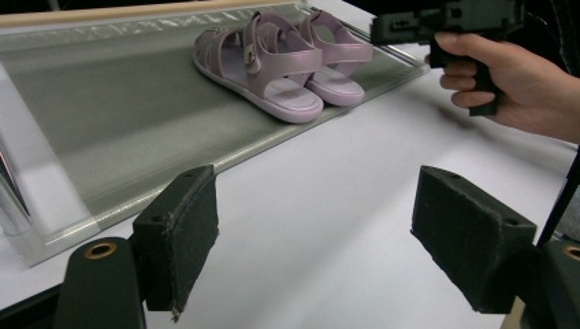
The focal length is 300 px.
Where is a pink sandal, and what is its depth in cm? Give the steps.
Pixel: (234, 59)
Endpoints: (246, 96), (289, 23)
Span in pixels = sqrt((289 - 246)**2 + (96 - 23)**2) = 85 px
Real span ~ 8.1 cm
Depth = focal length * real span / span in pixels = 300 * 8.1 / 85 = 28.6 cm
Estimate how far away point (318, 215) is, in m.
0.214
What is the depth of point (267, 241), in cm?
19.2
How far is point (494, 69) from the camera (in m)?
0.278
